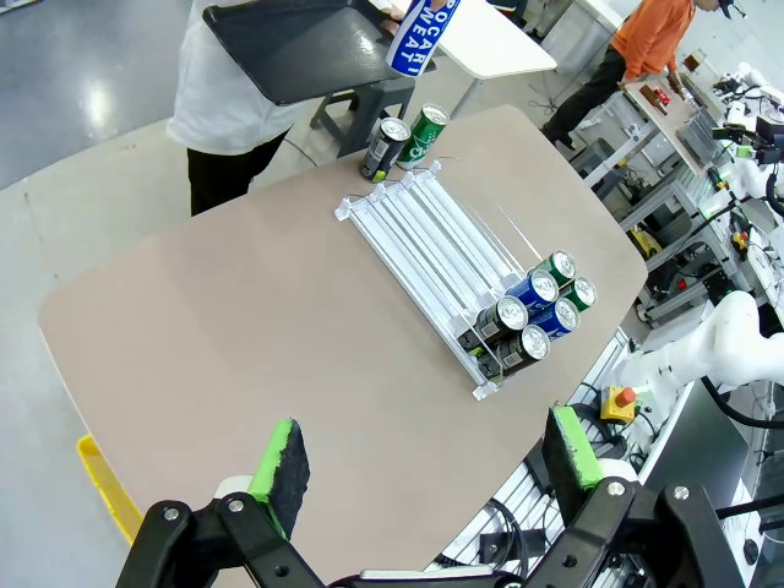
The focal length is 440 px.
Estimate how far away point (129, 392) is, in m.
0.473
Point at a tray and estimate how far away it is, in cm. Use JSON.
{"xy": [287, 64], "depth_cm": 62.1}
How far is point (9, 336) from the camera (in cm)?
109.7
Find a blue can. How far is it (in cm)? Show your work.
Pixel: (537, 290)
Opposite edges: (524, 279), (549, 304)
Size in the image = √((549 − 524)² + (304 − 279)²) = 35 px
True size ≈ 5.3 cm
Depth = focal length × true size ÷ size in the image = 440 × 5.3 ÷ 35 = 66.6 cm
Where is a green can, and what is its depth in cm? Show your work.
Pixel: (561, 266)
Opposite edges: (548, 257), (568, 282)
Size in the image = √((568 − 548)² + (282 − 257)²) = 32 px
True size ≈ 5.0 cm
Depth = focal length × true size ÷ size in the image = 440 × 5.0 ÷ 32 = 68.8 cm
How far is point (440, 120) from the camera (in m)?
0.719
